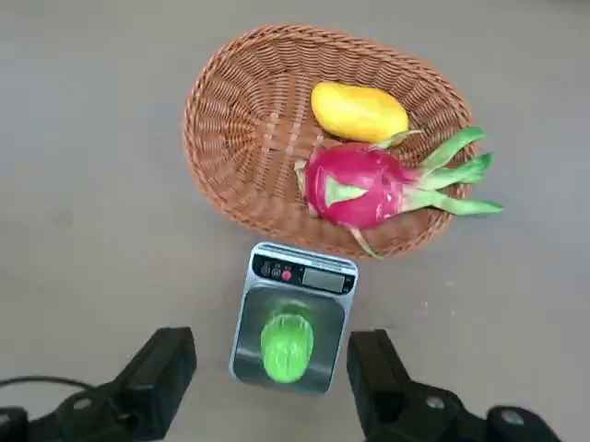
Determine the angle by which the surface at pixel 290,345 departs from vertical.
44 deg
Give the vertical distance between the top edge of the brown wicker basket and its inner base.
2 inches
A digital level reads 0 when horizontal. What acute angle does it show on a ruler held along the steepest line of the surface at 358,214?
40 deg
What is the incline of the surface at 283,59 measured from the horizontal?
66 deg
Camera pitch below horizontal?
83 deg
